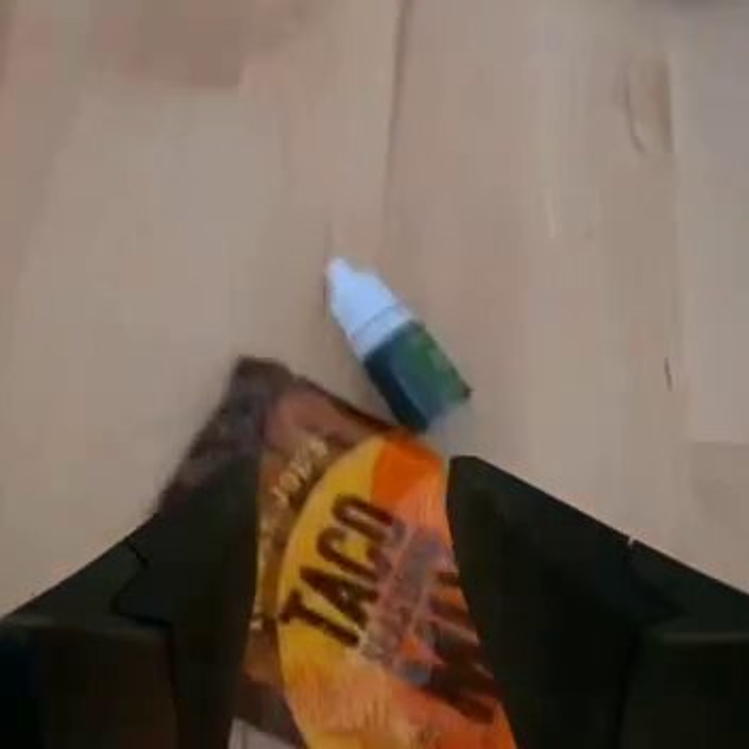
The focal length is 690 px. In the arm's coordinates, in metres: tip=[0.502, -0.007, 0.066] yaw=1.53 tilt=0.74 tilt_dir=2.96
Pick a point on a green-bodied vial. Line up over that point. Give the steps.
Green-bodied vial: pixel (394, 350)
Going straight down, the gripper lands at: (308, 543)
Offset right in the image ≈ 0.019 m
Offset up in the image ≈ 0.045 m
Image right, in the arm's axes = (cos(yaw), sin(yaw)) = (cos(1.53), sin(1.53)) = (0.041, 0.999)
Image up, in the arm's axes = (-sin(yaw), cos(yaw)) = (-0.999, 0.041)
Move = offset right × image right + offset up × image up = 0.019 × (0.041, 0.999) + 0.045 × (-0.999, 0.041) = (-0.044, 0.021) m
New position = tip + move = (0.502, -0.007) + (-0.044, 0.021) = (0.458, 0.014) m
Distance to move = √((-0.044)² + 0.021²) = 0.049 m
Already lined up (within 0.02 m)? 0.049 ≥ 0.02, so no
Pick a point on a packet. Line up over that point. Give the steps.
Packet: pixel (352, 601)
Going straight down, the gripper lands at: (308, 543)
Offset right in the image ≈ 0.010 m
Offset up in the image ≈ -0.013 m
Image right, in the arm's axes = (cos(yaw), sin(yaw)) = (cos(1.53), sin(1.53)) = (0.041, 0.999)
Image up, in the arm's axes = (-sin(yaw), cos(yaw)) = (-0.999, 0.041)
Move = offset right × image right + offset up × image up = 0.010 × (0.041, 0.999) + (-0.013) × (-0.999, 0.041) = (0.013, 0.009) m
New position = tip + move = (0.502, -0.007) + (0.013, 0.009) = (0.515, 0.002) m
Distance to move = √(0.013² + 0.009²) = 0.016 m
Already lined up (within 0.02 m)? 0.016 < 0.02, so yes
